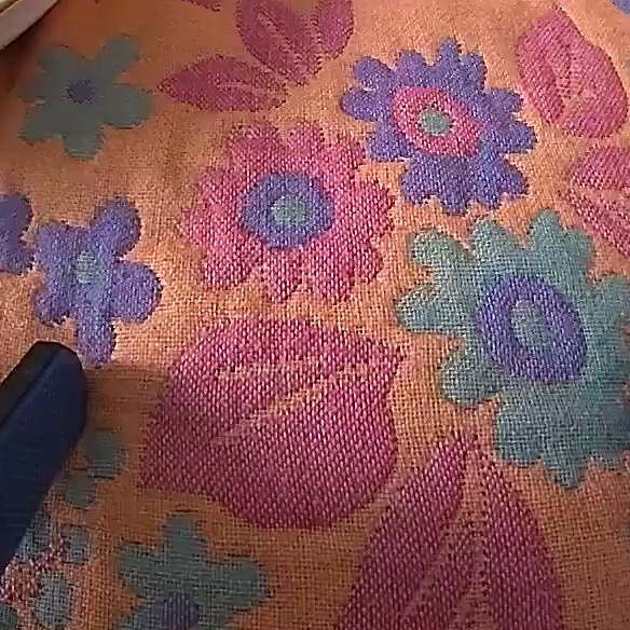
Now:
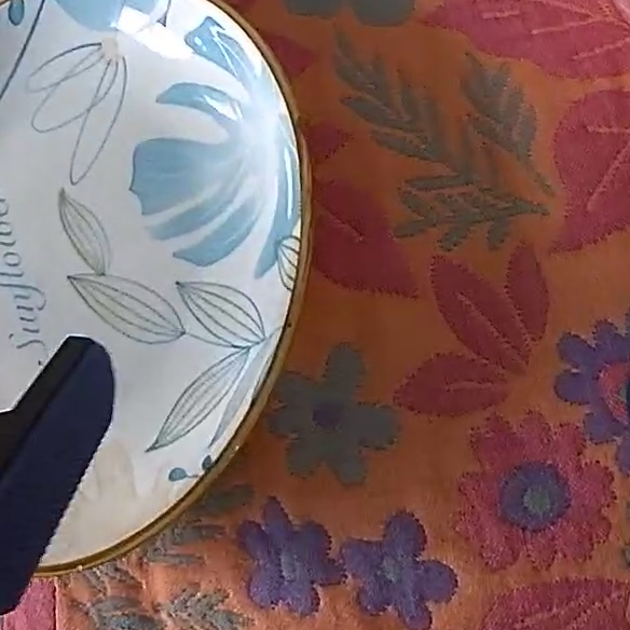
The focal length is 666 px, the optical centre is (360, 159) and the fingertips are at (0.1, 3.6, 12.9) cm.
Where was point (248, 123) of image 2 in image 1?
out of view
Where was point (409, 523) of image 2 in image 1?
[125, 213]
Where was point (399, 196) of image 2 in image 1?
out of view
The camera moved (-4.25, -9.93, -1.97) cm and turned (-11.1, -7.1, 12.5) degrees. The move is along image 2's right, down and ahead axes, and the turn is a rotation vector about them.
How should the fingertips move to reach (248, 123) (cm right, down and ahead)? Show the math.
Same point in image 1: out of view, so can't triangulate
Depth: about 19.4 cm
Right of the camera = (x - centre x) * depth / focal length = (248 - 360) * 19.4 / 666 = -3.3 cm
Down from the camera = (y - centre y) * depth / focal length = (123 - 159) * 19.4 / 666 = -1.0 cm
From the fingertips = (right, down, depth) - fingertips = (-3.3, -1.0, 19.4) - (0.1, 3.6, 12.9) = (-3.4, -4.6, 6.5) cm
Is that point where the fingertips would close? no
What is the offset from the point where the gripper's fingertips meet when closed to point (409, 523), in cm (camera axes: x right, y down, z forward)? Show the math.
Same point in image 1: (125, 213)
Lens distortion: too large to triangulate
Depth: about 15.1 cm
Right of the camera: about 1.2 cm
Down from the camera: about 9.3 cm
From the fingertips = (right, down, depth) - fingertips = (1.2, 9.3, 15.1) - (0.1, 3.6, 12.9) = (1.1, 5.7, 2.2) cm
Is that point where the fingertips would close? no
